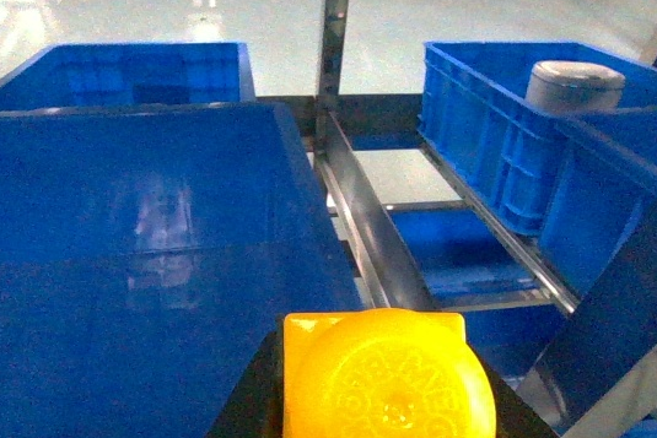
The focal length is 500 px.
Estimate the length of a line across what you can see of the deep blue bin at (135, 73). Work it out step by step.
Real size: about 34.2 cm
Edge pixels: (0, 79), (249, 69)
Size in pixels = sqrt((249 - 0)^2 + (79 - 69)^2) = 249 px
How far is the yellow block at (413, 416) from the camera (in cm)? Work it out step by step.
Real size: about 2.9 cm
Edge pixels: (284, 416), (494, 416)
Size in pixels = 494 - 284 = 210 px
Distance from the camera = focal length * real size / size in pixels = 500 * 2.9 / 210 = 6.9 cm
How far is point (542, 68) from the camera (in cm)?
83.3
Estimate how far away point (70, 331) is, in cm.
47.2
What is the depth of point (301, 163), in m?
0.407
